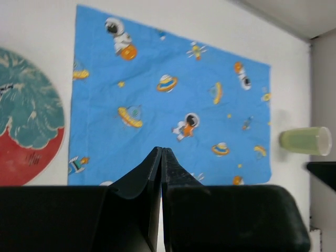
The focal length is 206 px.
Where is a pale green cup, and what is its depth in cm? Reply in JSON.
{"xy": [305, 141], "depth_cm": 57.8}
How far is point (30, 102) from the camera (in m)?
0.307
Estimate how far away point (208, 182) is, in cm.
49.4
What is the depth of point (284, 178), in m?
0.660
